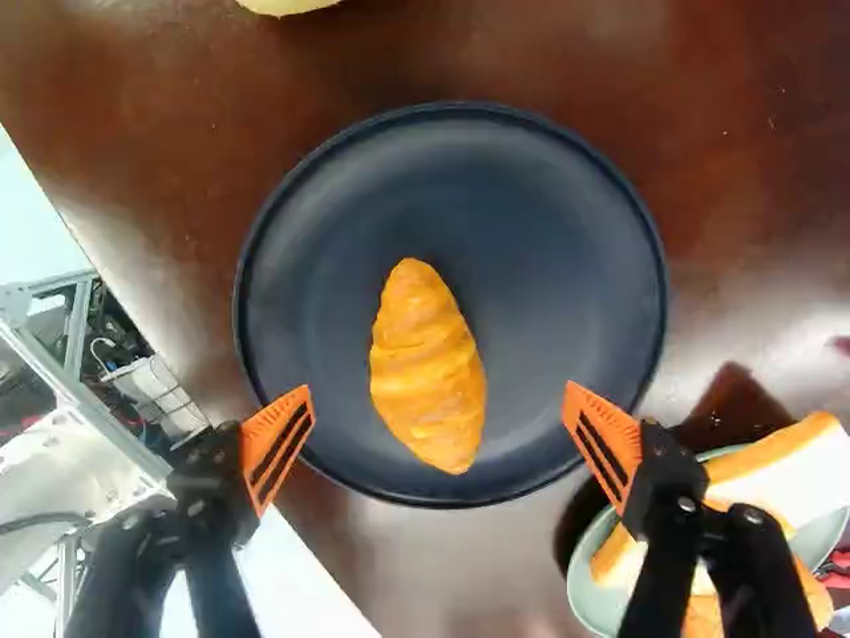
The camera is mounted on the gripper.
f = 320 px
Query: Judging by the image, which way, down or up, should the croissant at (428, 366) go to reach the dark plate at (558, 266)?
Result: Up
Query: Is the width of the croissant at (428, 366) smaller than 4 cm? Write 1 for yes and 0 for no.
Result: 0
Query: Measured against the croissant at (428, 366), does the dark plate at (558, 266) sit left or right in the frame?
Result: Right
